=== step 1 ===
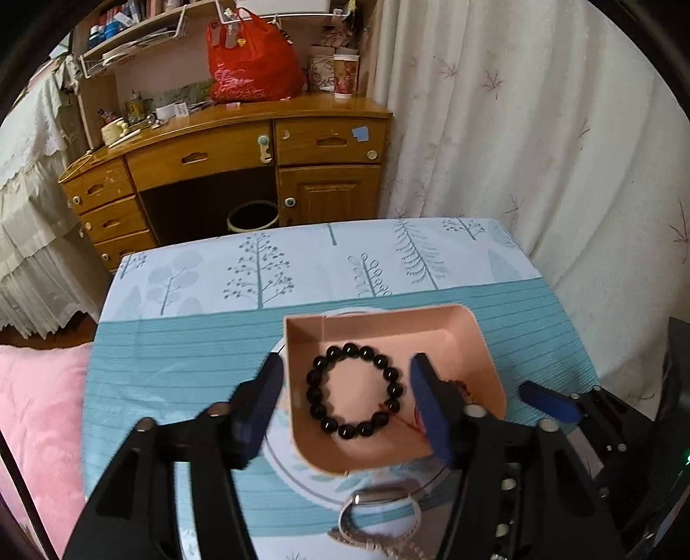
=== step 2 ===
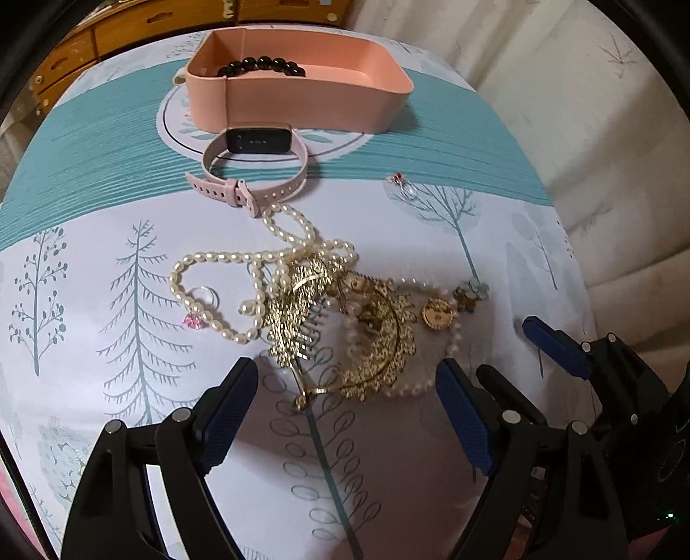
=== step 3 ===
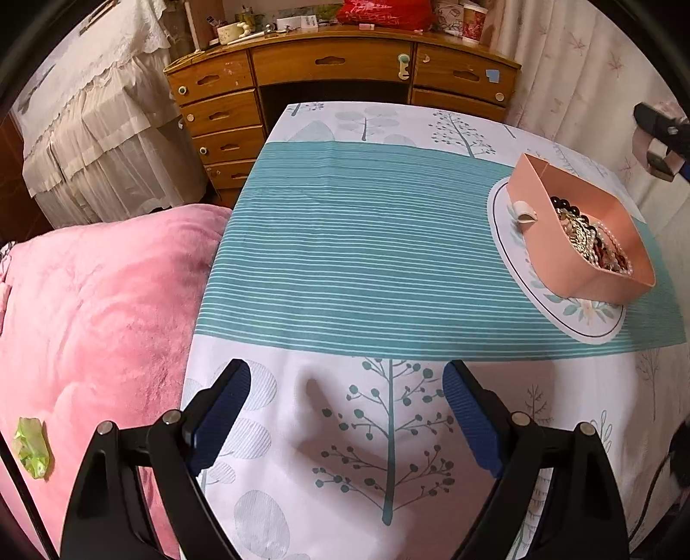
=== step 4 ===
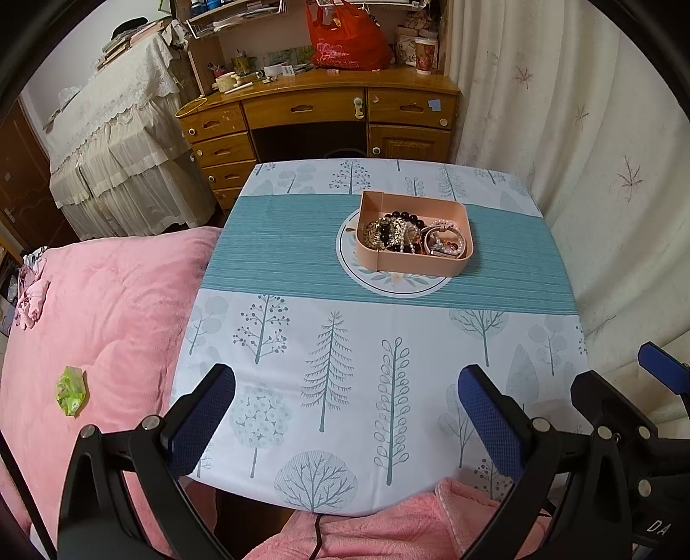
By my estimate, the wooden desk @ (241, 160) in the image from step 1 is 66.8 cm from the camera.
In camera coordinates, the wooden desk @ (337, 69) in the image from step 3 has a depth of 58.6 cm.
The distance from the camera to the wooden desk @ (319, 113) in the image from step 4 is 84.1 cm.
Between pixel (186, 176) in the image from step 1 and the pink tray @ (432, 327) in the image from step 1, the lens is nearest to the pink tray @ (432, 327) in the image from step 1.
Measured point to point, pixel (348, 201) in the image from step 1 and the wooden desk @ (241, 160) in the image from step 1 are 37.6 cm apart.
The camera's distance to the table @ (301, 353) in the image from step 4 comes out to 34.2 cm.
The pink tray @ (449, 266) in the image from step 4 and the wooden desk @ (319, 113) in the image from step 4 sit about 84.4 cm from each other.
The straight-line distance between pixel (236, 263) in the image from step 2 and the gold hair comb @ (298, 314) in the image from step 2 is 4.3 cm.
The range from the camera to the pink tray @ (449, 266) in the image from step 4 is 35.5 cm.
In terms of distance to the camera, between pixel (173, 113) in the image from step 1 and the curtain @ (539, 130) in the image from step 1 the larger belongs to pixel (173, 113) in the image from step 1.
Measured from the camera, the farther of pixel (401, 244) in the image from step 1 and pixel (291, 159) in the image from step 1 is pixel (291, 159) in the image from step 1.
